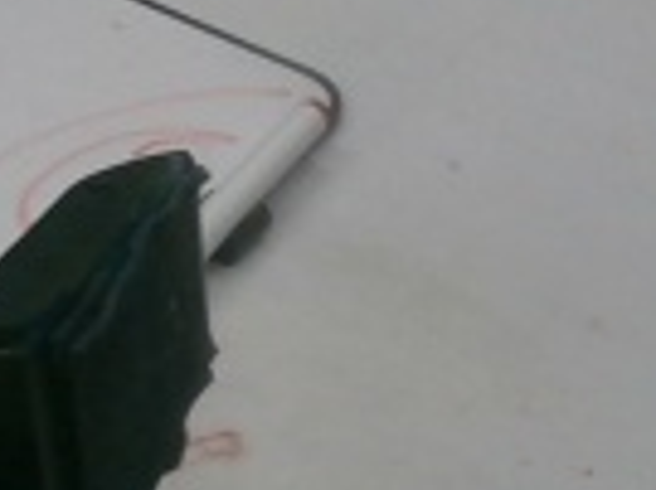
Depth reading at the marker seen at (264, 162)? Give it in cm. The camera sees the marker seen at (264, 162) at a depth of 28.5 centimeters.
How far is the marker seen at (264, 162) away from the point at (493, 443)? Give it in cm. The distance separating the marker seen at (264, 162) and the point at (493, 443) is roughly 9.9 centimeters.
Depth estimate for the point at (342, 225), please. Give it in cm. The range from the camera to the point at (342, 225) is 28.4 centimeters.
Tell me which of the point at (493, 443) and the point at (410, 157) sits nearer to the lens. From the camera's viewpoint, the closer of the point at (493, 443) and the point at (410, 157) is the point at (493, 443).
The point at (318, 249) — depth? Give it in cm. Relative to the camera, the point at (318, 249) sits at a depth of 27.6 centimeters.
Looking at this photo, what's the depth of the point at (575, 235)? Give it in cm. The depth at the point at (575, 235) is 28.8 centimeters.
